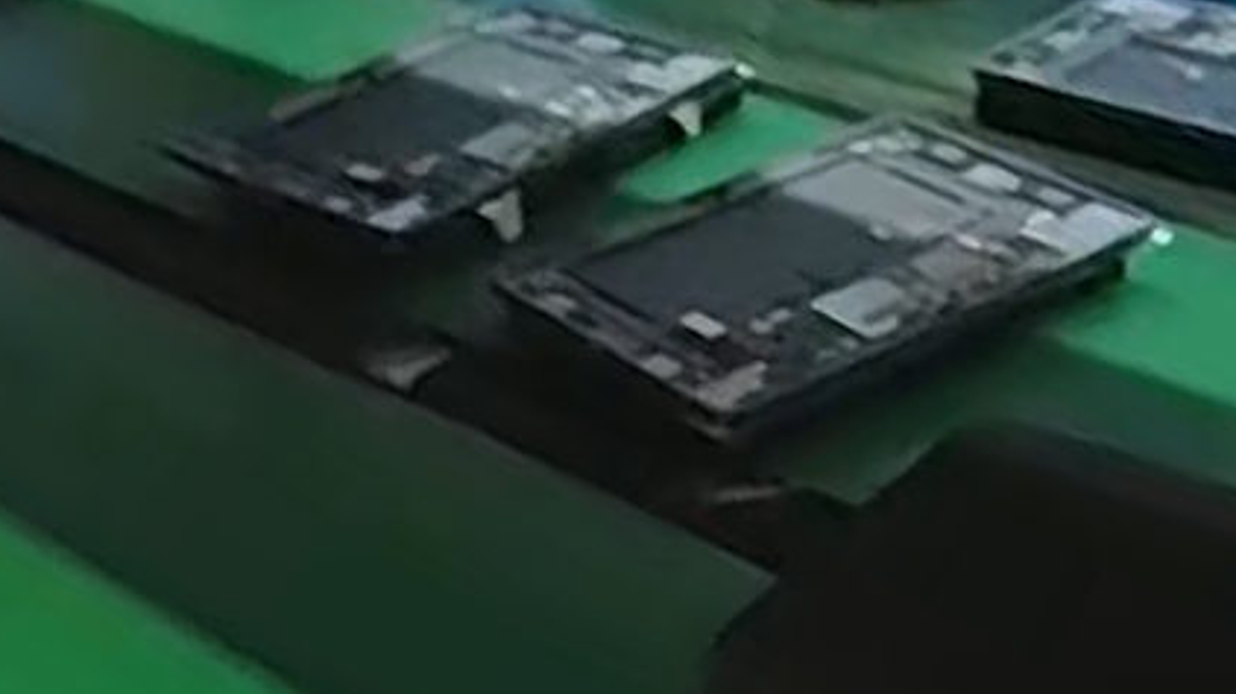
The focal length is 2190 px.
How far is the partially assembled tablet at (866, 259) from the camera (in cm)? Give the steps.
Opposite edges: (497, 288), (1156, 221)
Physical size ≈ 32.7 cm
Size in pixels = √((1156 − 497)² + (288 − 221)²) = 662 px
Depth = focal length × physical size / size in pixels = 2190 × 32.7 / 662 = 108.2 cm
